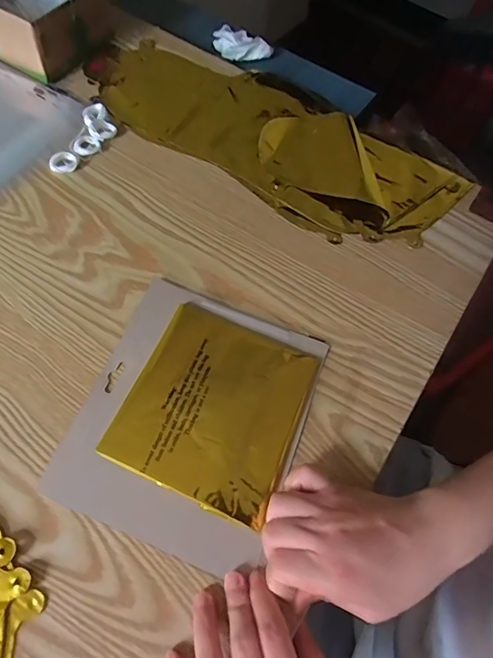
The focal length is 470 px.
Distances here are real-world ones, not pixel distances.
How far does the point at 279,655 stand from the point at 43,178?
450mm

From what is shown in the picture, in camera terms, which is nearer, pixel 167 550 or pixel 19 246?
pixel 167 550

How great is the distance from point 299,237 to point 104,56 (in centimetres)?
35.6

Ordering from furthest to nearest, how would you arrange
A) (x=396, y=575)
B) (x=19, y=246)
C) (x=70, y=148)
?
(x=70, y=148), (x=19, y=246), (x=396, y=575)

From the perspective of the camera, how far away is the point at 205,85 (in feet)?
1.744

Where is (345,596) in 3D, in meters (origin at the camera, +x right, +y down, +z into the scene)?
(0.059, 0.158, 0.288)

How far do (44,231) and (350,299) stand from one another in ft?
0.970

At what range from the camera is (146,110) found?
0.517m

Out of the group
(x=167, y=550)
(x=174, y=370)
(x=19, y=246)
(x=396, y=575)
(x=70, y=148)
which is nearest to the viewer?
(x=396, y=575)

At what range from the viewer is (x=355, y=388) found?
15.34 inches

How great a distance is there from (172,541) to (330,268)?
26.9 centimetres

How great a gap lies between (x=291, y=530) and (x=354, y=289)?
0.731 ft

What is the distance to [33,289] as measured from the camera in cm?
40.4

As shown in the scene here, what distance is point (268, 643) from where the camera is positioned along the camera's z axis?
0.917ft

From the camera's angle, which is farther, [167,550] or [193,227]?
[193,227]

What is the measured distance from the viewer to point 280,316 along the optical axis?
0.412m

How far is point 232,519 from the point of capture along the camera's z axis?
33.5 cm

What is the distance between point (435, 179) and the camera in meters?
0.505

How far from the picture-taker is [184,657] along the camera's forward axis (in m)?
0.296

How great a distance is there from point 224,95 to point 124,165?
0.151 m

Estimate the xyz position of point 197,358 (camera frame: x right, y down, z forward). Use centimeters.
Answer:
(-4.1, 2.3, 38.1)

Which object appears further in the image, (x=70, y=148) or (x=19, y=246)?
(x=70, y=148)

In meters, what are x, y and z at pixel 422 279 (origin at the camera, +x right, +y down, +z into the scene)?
(0.167, -0.048, 0.448)
